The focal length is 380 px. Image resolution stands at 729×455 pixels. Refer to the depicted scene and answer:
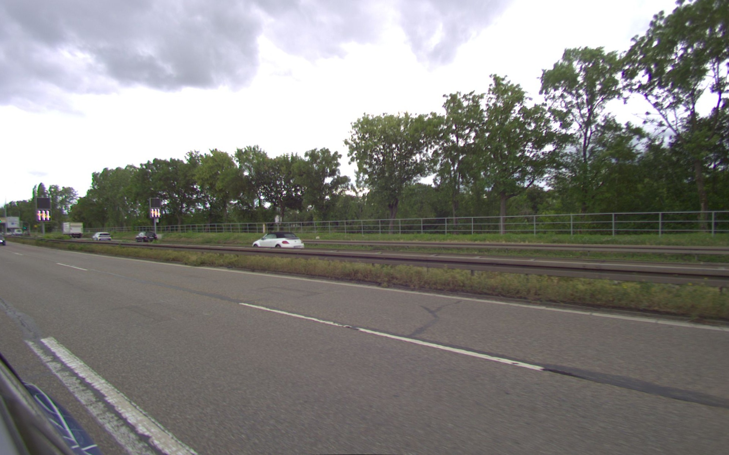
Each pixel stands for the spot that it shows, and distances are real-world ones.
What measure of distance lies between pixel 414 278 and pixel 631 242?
15.0 metres

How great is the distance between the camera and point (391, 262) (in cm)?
1094

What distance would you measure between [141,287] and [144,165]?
2551 inches

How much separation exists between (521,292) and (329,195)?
3341cm

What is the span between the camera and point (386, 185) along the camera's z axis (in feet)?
110

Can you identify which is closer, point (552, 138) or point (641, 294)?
point (641, 294)

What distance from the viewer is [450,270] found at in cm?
975

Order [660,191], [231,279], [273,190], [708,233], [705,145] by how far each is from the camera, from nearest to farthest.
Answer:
[231,279] → [708,233] → [705,145] → [660,191] → [273,190]

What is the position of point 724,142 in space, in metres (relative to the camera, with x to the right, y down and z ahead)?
(22.26, -4.94, 23.07)

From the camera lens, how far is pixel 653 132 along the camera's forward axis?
2512 centimetres

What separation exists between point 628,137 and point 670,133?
7.59 ft

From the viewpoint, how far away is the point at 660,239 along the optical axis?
1812cm

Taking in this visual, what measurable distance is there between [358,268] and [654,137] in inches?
1131

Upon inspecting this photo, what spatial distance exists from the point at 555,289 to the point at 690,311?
218 cm

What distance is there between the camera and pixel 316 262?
1249 centimetres

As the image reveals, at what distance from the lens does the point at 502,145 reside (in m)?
26.5

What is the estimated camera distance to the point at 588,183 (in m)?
25.4

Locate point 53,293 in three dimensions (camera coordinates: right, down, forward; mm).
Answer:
(-7696, 1641, 9545)

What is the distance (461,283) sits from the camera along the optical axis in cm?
885

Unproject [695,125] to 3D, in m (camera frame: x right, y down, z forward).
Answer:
(21.82, -6.34, 24.58)

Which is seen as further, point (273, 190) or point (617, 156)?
point (273, 190)

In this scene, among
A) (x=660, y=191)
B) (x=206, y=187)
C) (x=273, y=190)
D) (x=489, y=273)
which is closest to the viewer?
(x=489, y=273)

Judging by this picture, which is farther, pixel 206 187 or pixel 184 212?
pixel 184 212
